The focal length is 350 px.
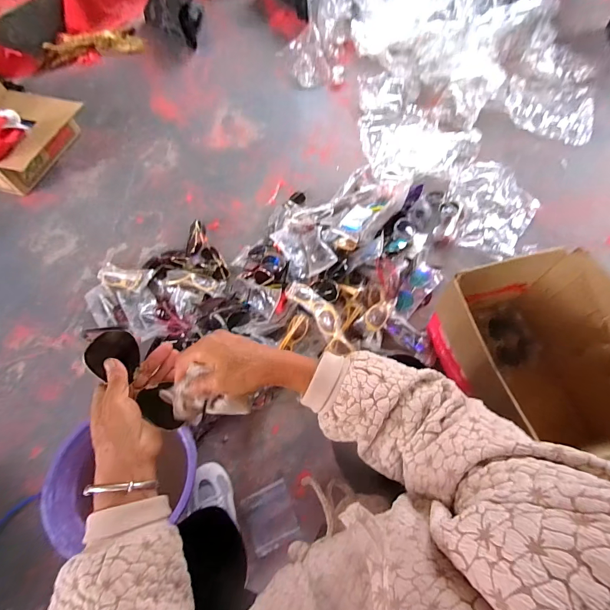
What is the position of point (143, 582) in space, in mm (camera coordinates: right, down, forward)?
(-135, 233, 296)

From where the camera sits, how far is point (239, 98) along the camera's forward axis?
1.449 meters

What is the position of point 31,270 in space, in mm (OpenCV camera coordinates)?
(-821, -103, 1078)

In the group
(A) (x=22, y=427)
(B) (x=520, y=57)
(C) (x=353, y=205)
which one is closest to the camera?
(A) (x=22, y=427)

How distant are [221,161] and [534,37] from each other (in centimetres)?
132.9

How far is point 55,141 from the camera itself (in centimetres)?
131.2

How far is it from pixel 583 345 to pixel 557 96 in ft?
3.816

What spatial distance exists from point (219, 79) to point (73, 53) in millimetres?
813

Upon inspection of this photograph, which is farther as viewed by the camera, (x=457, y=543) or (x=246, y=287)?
(x=246, y=287)

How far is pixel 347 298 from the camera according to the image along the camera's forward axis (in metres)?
0.948

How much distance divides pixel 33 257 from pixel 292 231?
0.809 metres

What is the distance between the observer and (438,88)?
4.311 feet

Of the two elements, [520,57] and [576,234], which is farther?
[520,57]

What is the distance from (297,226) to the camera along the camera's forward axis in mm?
1079

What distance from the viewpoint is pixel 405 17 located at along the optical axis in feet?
4.693

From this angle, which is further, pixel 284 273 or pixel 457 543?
pixel 284 273

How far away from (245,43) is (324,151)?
2.760 ft

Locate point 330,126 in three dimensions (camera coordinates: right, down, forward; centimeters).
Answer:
(9.7, -67.1, 132.5)

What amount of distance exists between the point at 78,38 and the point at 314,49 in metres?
1.164

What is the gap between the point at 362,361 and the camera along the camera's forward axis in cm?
36.7

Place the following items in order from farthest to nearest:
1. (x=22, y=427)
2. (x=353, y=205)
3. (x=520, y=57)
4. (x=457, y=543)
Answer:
1. (x=520, y=57)
2. (x=353, y=205)
3. (x=22, y=427)
4. (x=457, y=543)

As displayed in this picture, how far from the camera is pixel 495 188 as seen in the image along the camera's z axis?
106.9 centimetres

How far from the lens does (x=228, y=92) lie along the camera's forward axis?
147.0cm
